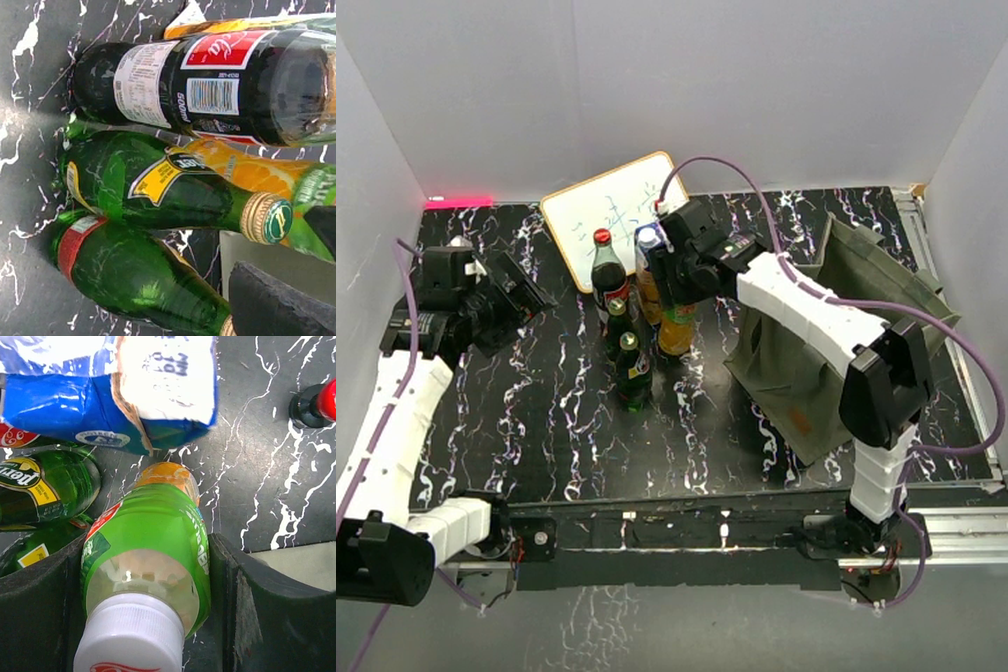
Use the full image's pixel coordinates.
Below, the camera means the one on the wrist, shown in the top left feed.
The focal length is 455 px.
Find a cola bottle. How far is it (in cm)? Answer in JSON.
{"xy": [229, 84], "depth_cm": 22.8}
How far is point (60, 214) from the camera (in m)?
0.379
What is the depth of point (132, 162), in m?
0.297
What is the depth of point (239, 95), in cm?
22.5
